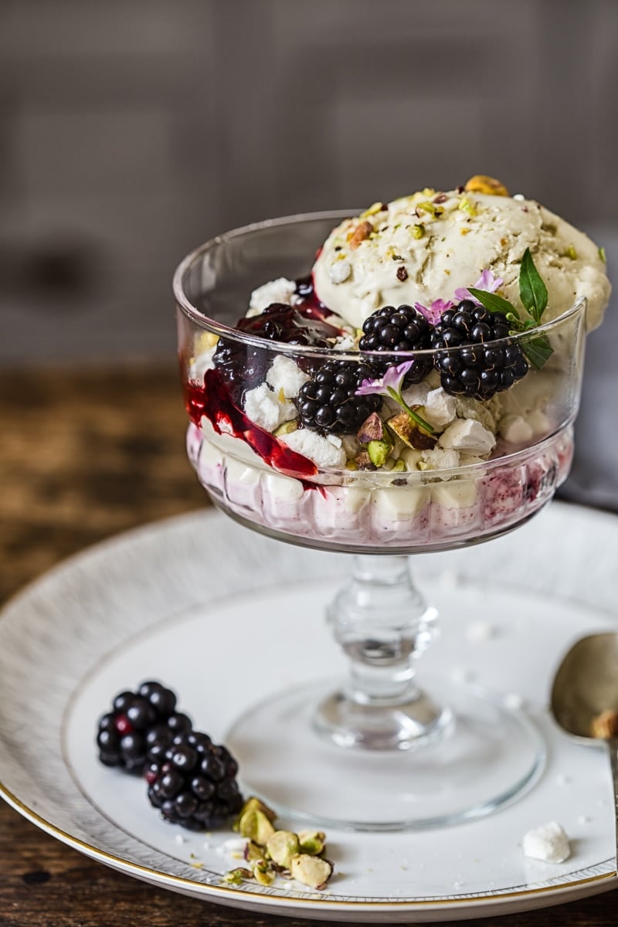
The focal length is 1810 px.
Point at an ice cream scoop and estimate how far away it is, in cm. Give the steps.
Position in the image: (455, 254)
Edges: (316, 259), (602, 251)
Size in the image = √((602 − 316)² + (259 − 251)²) = 286 px
Real size ≈ 6.5 cm
Depth = focal length × real size ÷ size in the image = 1810 × 6.5 ÷ 286 = 41.1 cm
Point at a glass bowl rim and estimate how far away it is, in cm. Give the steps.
Position in the image: (311, 348)
Edges: (172, 279), (584, 310)
Size in the image = √((584 − 172)² + (310 − 279)²) = 413 px
Real size ≈ 9.0 cm
Depth = focal length × real size ÷ size in the image = 1810 × 9.0 ÷ 413 = 39.4 cm
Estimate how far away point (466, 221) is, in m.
0.409
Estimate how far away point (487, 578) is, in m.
0.535
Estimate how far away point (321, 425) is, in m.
0.378
